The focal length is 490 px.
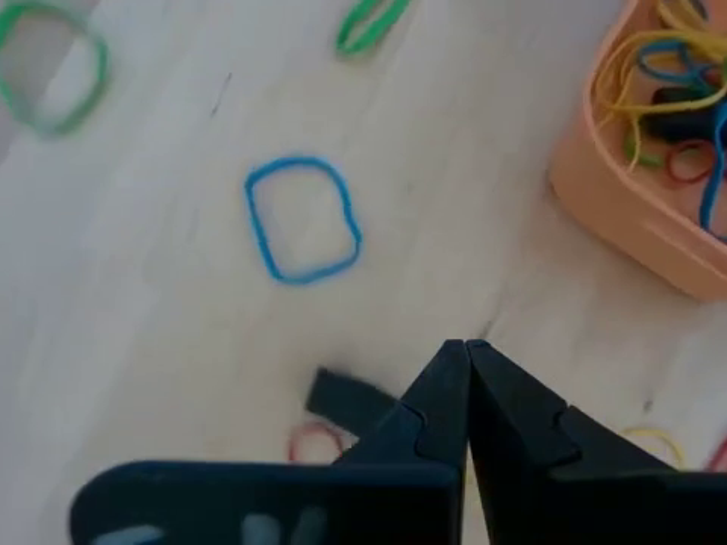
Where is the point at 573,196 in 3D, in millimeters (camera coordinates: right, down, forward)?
(93, -34, 210)

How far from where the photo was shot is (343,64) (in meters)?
0.243

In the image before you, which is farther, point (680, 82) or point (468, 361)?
point (680, 82)

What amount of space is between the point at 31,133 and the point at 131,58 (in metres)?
0.058

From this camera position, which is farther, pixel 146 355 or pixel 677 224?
pixel 146 355

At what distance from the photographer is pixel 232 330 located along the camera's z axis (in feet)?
0.751

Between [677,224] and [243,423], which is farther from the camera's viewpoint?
[243,423]

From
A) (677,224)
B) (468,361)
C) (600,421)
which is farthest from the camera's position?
(600,421)

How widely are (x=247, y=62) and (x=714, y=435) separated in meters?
0.290

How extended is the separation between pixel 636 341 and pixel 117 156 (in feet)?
0.861

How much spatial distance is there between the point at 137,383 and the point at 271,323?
65mm

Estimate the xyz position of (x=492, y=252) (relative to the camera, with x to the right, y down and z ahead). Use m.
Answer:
(0.062, -0.010, 0.232)

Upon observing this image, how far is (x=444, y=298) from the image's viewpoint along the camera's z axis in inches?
9.05

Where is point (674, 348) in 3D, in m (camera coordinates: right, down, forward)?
(0.152, 0.037, 0.226)

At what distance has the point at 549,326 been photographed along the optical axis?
22.8cm

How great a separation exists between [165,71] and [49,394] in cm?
15.7

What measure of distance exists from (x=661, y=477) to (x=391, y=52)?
9.64 inches

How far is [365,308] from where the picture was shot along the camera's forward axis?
0.230 metres

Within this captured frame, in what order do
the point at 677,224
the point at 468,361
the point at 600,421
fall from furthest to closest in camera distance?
1. the point at 600,421
2. the point at 677,224
3. the point at 468,361

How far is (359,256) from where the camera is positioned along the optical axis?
0.232 meters

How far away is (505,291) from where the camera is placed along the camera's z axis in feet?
0.755

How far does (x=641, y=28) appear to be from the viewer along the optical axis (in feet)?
0.792

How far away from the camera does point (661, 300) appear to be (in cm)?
22.9
